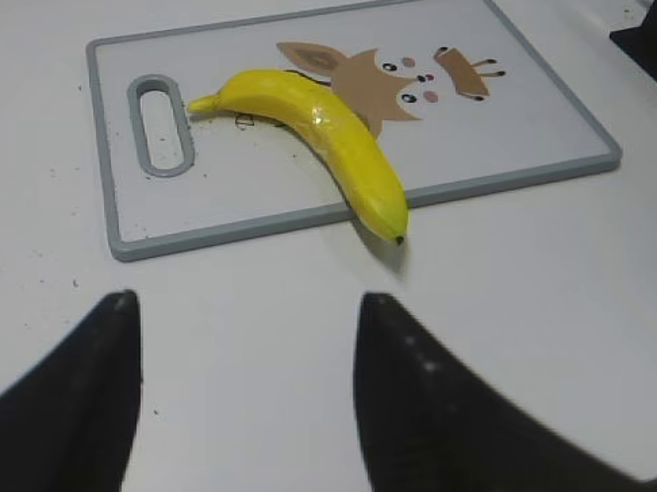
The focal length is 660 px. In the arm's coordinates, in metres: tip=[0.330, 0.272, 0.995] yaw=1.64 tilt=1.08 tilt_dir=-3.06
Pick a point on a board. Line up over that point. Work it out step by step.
Board: at (530, 125)
Going straight down, the gripper lands: below the picture
Error right in the picture ≈ 0.215 m
Error up in the picture ≈ 0.300 m
Picture right, in the arm's axes = (cos(yaw), sin(yaw)) = (cos(1.64), sin(1.64)) = (-0.069, 0.998)
Picture up, in the arm's axes = (-sin(yaw), cos(yaw)) = (-0.998, -0.069)
Move = error right × picture right + error up × picture up = 0.215 × (-0.069, 0.998) + 0.300 × (-0.998, -0.069) = (-0.314, 0.194) m
New position = tip + move = (0.330, 0.272) + (-0.314, 0.194) = (0.016, 0.466) m
Distance to move = √((-0.314)² + 0.194²) = 0.369 m
Lined up to begin with (within 0.02 m)? 0.369 ≥ 0.02, so no
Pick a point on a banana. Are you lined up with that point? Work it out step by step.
Banana: at (334, 138)
Going straight down, the gripper lands: below the picture
Error right in the picture ≈ 0.061 m
Error up in the picture ≈ 0.254 m
Picture right, in the arm's axes = (cos(yaw), sin(yaw)) = (cos(1.64), sin(1.64)) = (-0.069, 0.998)
Picture up, in the arm's axes = (-sin(yaw), cos(yaw)) = (-0.998, -0.069)
Move = error right × picture right + error up × picture up = 0.061 × (-0.069, 0.998) + 0.254 × (-0.998, -0.069) = (-0.258, 0.043) m
New position = tip + move = (0.330, 0.272) + (-0.258, 0.043) = (0.072, 0.315) m
Distance to move = √((-0.258)² + 0.043²) = 0.262 m
Lined up (within 0.02 m)? 0.262 ≥ 0.02, so no
